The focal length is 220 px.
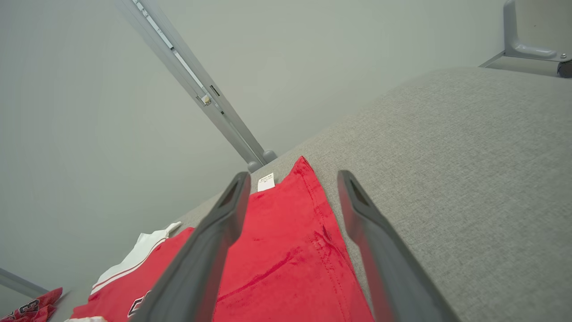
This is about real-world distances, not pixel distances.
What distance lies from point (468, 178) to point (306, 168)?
0.165 meters

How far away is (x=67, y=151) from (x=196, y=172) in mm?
324

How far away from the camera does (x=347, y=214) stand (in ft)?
0.295

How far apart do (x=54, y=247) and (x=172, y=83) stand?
0.663 meters

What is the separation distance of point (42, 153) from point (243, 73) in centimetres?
55.5

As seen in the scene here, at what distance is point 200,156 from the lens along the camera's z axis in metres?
0.646

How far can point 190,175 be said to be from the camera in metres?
0.664

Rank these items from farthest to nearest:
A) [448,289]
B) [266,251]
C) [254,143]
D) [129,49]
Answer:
[254,143], [129,49], [266,251], [448,289]

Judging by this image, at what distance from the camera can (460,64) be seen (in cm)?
70.6

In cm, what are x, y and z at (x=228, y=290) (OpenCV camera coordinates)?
(-5.6, 12.9, 21.5)

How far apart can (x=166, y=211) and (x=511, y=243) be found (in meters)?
0.776

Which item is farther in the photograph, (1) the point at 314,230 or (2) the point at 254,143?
(2) the point at 254,143

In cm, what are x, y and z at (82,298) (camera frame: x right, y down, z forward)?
(-36.9, 25.2, 37.7)

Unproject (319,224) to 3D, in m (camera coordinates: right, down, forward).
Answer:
(0.034, 0.065, 0.220)

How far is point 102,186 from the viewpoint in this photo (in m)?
0.607

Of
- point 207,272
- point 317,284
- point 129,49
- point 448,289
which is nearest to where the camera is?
point 207,272

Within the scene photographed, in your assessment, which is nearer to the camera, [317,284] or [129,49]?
[317,284]

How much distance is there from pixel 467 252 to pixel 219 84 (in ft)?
1.914

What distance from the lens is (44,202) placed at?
23.11 inches

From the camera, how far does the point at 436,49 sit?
664 millimetres

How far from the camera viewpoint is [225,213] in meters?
0.083

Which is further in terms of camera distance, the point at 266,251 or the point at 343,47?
the point at 343,47

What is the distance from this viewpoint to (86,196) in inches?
23.94
